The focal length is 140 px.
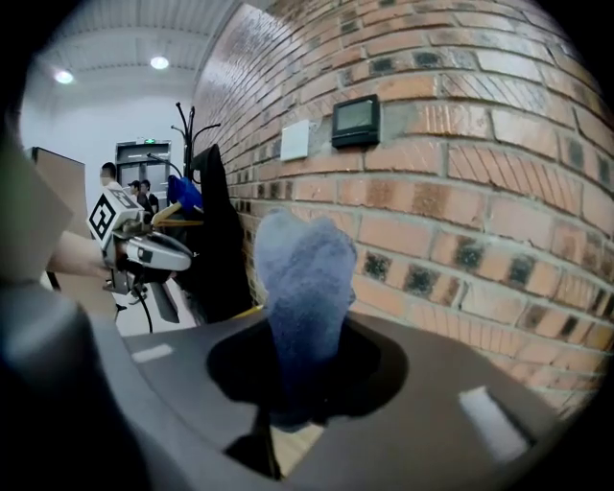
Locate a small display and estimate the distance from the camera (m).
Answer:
(357, 119), 0.198 m

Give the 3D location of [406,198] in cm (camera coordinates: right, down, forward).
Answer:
(14.7, -6.5, 18.9)

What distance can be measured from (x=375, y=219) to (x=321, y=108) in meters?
0.263

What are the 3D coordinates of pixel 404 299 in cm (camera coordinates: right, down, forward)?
(16.1, 9.7, 20.8)

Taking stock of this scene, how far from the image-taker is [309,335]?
69 millimetres

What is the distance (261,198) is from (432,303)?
0.492 metres

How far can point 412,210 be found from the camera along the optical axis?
0.610 feet

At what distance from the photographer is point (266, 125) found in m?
0.370

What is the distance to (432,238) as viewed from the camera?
0.564ft

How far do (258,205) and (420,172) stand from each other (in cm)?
43.8

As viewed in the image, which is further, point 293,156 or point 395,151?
point 293,156

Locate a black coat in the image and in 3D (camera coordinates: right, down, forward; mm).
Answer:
(216, 240), at (-387, -8, 548)

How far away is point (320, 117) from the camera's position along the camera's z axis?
0.825 feet

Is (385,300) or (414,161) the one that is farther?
(385,300)

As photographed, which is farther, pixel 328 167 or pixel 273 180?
pixel 273 180

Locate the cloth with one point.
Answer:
(301,287)

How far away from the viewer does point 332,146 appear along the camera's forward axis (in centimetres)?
24.9

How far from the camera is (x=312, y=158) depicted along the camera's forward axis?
11.26 inches

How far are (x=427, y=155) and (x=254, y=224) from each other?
50.1cm

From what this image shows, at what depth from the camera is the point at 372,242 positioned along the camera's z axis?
0.769ft
